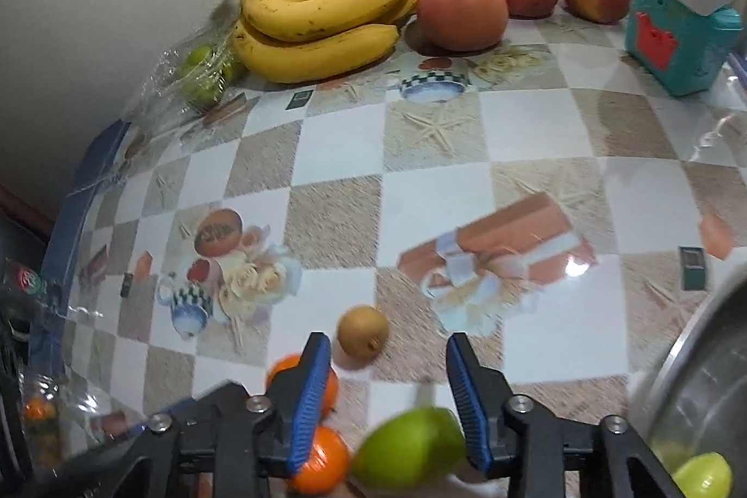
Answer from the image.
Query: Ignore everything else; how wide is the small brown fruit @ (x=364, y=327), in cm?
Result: I'd estimate 2.4 cm.
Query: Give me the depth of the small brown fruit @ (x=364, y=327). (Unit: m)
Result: I'd say 0.151 m.
